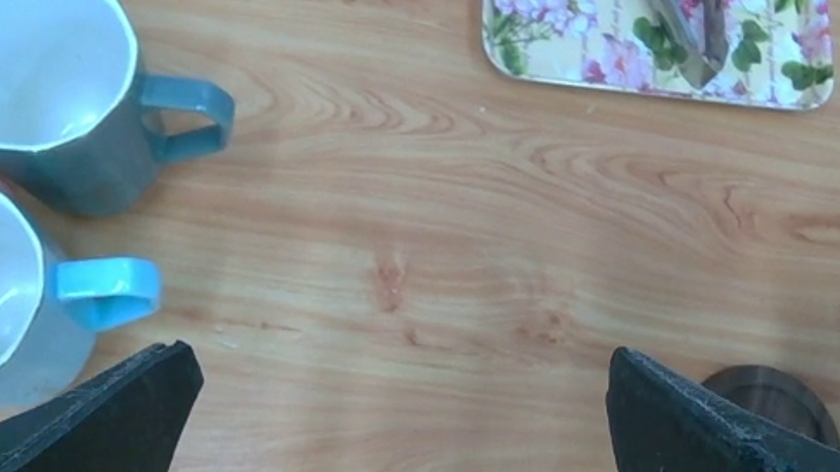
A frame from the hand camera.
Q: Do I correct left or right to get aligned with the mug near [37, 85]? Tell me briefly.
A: Left, I think.
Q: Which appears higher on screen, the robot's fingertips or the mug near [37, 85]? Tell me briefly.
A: The mug near [37, 85] is higher in the image.
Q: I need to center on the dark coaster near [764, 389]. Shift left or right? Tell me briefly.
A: Should be right.
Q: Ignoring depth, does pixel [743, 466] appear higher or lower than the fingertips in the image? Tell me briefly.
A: In the image, pixel [743, 466] appears lower than the fingertips.
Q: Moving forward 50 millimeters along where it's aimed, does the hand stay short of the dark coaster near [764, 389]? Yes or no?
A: yes
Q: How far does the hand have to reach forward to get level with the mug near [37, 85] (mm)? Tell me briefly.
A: 202 millimeters from the fingertips.
